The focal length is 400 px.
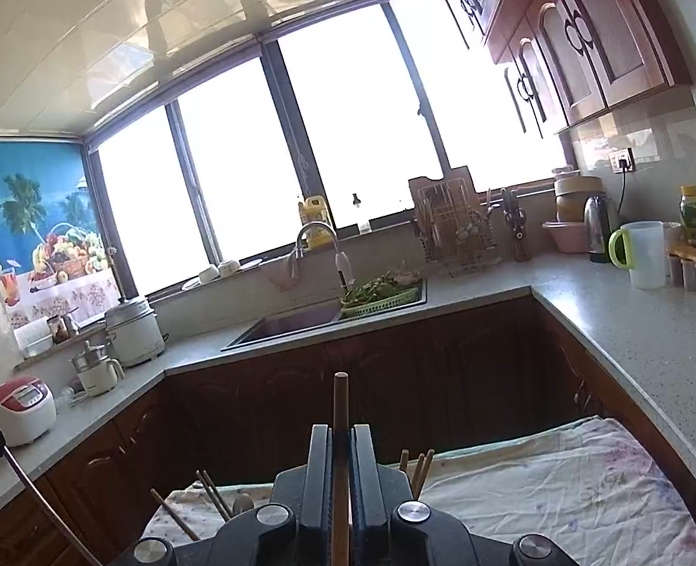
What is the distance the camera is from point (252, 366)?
54.81 inches

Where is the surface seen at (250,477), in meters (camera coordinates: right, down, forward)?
(-0.415, 0.818, 1.515)

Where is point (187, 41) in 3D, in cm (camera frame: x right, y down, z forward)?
(-80.4, -128.3, 167.2)

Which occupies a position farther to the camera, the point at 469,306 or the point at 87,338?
the point at 87,338

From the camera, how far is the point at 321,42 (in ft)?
6.006

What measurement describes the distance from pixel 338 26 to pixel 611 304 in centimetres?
184.4

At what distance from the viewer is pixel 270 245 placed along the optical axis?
82.51 inches

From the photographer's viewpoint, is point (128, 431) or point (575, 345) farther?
point (128, 431)

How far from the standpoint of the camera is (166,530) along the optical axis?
0.520 metres

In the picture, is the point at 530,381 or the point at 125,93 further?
the point at 125,93

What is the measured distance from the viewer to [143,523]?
42.86 inches

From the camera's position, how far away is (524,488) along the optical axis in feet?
1.406

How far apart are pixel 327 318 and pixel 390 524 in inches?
62.78

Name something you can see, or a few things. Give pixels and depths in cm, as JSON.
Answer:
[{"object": "rice cooker", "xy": [18, 410], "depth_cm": 91.8}]

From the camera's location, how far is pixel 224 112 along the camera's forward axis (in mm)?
2001

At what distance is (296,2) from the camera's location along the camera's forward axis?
164.8cm

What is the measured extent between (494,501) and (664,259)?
78.9 centimetres

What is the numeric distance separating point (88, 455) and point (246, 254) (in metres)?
1.367
